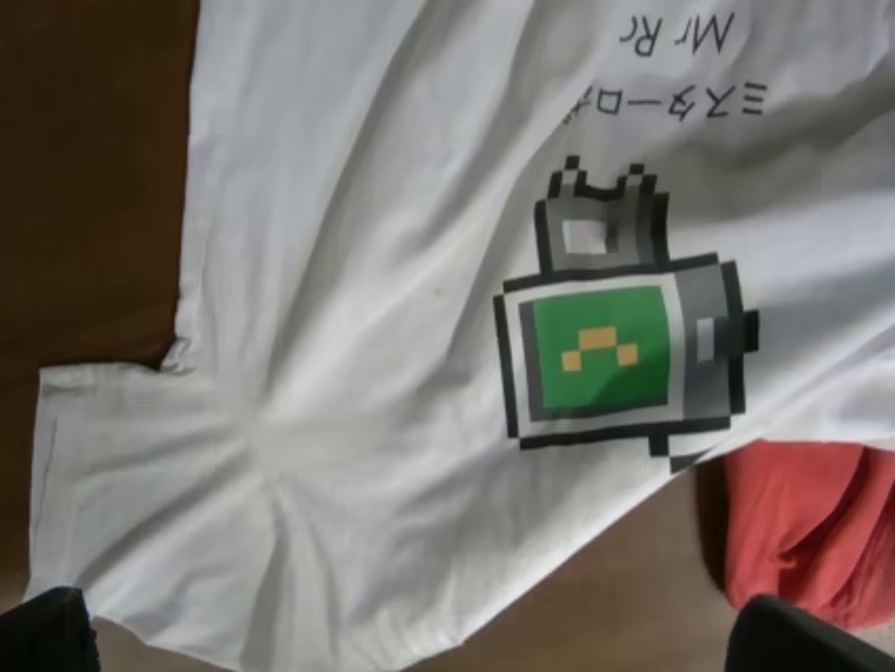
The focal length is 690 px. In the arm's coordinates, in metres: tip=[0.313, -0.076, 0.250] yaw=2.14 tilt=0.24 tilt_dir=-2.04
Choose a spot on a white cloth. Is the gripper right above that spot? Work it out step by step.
White cloth: at (302, 515)
Spot straight below the gripper: (477, 334)
Offset right in the image ≈ -0.096 m
Offset up in the image ≈ -0.106 m
Image right, in the arm's axes = (cos(yaw), sin(yaw)) = (cos(2.14), sin(2.14)) = (-0.539, 0.842)
Image up, in the arm's axes = (-sin(yaw), cos(yaw)) = (-0.842, -0.539)
Move = offset right × image right + offset up × image up = -0.096 × (-0.539, 0.842) + (-0.106) × (-0.842, -0.539) = (0.141, -0.024) m
Goal = tip + move = (0.313, -0.076) + (0.141, -0.024) = (0.454, -0.100) m
Length of the move = √(0.141² + (-0.024)²) = 0.143 m
Lined up (within 0.02 m)? 0.143 ≥ 0.02, so no
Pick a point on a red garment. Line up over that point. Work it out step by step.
Red garment: at (830, 502)
Spot straight below the gripper: (477, 334)
Offset right in the image ≈ 0.178 m
Offset up in the image ≈ -0.080 m
Image right, in the arm's axes = (cos(yaw), sin(yaw)) = (cos(2.14), sin(2.14)) = (-0.539, 0.842)
Image up, in the arm's axes = (-sin(yaw), cos(yaw)) = (-0.842, -0.539)
Move = offset right × image right + offset up × image up = 0.178 × (-0.539, 0.842) + (-0.080) × (-0.842, -0.539) = (-0.029, 0.193) m
Goal = tip + move = (0.313, -0.076) + (-0.029, 0.193) = (0.284, 0.117) m
Length of the move = √((-0.029)² + 0.193²) = 0.195 m
Lined up before the move (within 0.02 m)? 0.195 ≥ 0.02, so no
